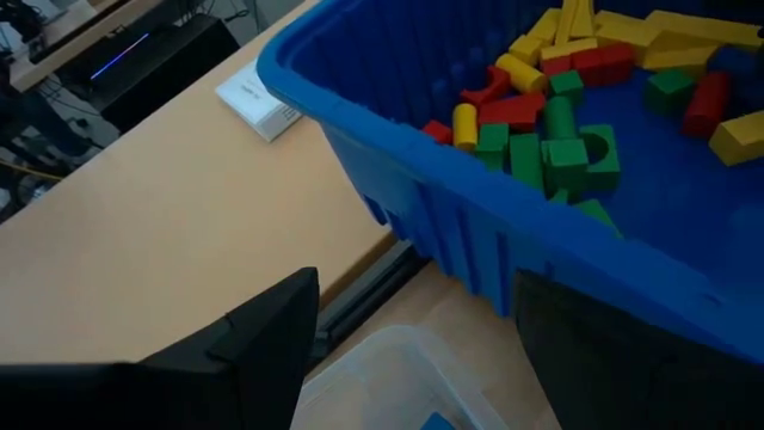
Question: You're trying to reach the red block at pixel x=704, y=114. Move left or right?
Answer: Right.

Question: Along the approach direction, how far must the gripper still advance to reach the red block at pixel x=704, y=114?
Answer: 27.5 cm.

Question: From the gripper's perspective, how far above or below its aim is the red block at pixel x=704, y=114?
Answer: Up: 2.5 cm.

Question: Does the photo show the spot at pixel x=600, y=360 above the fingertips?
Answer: No.

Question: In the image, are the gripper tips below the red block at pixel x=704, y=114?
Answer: Yes.

